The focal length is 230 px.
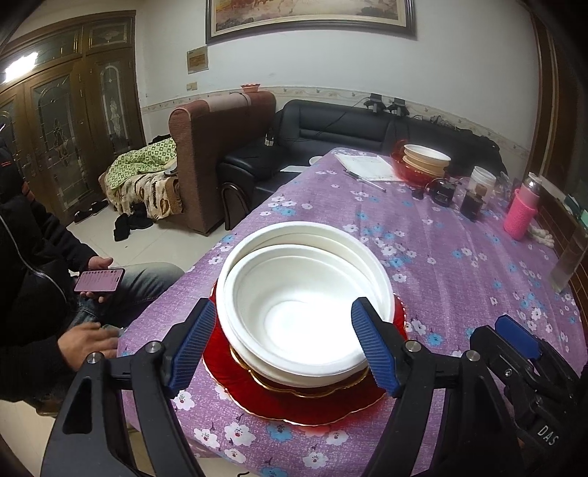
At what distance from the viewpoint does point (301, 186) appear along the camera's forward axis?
19.41 inches

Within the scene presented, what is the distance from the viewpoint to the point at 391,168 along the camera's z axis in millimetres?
629

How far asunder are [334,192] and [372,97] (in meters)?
1.384

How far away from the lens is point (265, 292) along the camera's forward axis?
0.205 meters

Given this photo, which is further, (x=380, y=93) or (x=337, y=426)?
(x=380, y=93)

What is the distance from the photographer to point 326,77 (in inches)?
56.61

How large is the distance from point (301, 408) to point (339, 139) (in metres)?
1.592

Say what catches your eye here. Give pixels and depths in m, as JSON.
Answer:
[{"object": "stacked white foam bowls", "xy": [305, 305], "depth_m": 0.206}, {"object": "gold-rimmed red plates", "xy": [294, 404], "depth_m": 0.147}]

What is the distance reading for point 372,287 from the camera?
191 millimetres

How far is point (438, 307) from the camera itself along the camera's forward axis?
248 millimetres

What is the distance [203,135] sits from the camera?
1.164 meters

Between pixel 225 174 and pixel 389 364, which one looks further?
pixel 225 174

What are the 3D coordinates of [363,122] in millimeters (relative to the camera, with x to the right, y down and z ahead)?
(558, -819, 1341)

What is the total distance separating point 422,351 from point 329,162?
0.640 m

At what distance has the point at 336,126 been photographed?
4.666 feet

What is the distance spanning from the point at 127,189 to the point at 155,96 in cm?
155.5

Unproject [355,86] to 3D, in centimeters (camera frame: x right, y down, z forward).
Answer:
(56.9, -119.7, 139.0)

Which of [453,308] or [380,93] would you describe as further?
[380,93]
